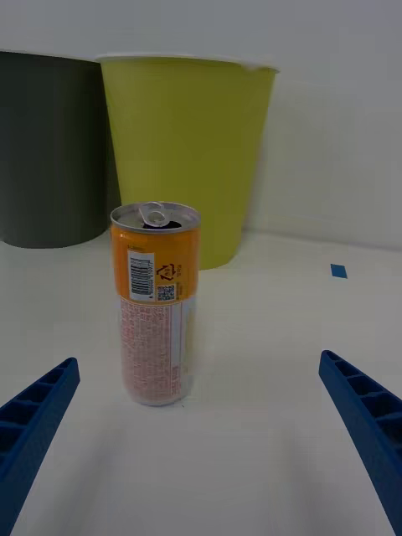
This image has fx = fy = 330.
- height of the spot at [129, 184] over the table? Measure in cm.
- approximately 10.1 cm
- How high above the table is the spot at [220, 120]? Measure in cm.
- approximately 17.6 cm
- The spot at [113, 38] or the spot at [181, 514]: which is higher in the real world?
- the spot at [113, 38]
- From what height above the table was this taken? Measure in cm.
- approximately 19.2 cm
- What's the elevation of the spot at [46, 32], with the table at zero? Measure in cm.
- approximately 27.2 cm
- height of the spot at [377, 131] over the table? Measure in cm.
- approximately 17.0 cm
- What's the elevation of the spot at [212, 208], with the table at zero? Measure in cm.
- approximately 8.3 cm
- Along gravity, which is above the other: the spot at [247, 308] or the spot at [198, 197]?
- the spot at [198, 197]
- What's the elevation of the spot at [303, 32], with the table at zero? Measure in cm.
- approximately 28.1 cm
